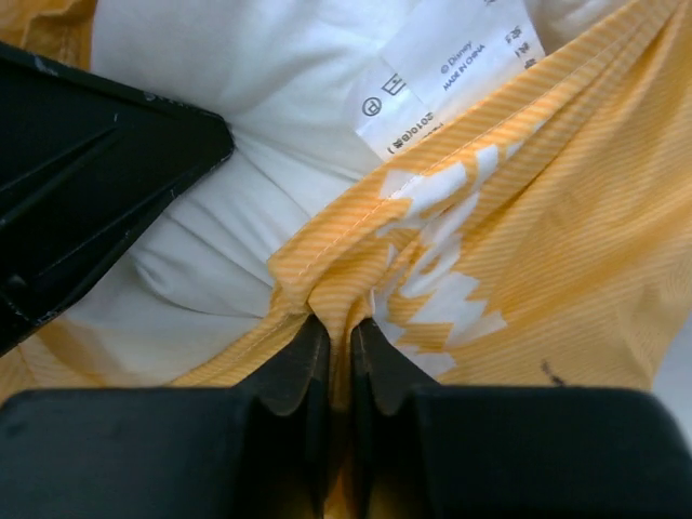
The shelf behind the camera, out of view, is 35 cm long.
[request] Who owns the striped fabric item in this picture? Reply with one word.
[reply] Unknown
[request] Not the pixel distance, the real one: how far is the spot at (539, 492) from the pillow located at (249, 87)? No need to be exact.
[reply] 13 centimetres
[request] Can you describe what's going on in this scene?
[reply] A dark gripper is pinching the edge of a yellow-orange striped cloth that has a white design on it. Behind the cloth is a soft white item, with a white printed tag beside the cloth's edge. Another black object with a blunt end reaches in from the left.
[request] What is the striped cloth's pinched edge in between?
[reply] The pinched edge of the striped cloth is between the two dark gripper fingers.
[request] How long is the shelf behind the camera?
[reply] The shelf behind the camera is 35 cm long.
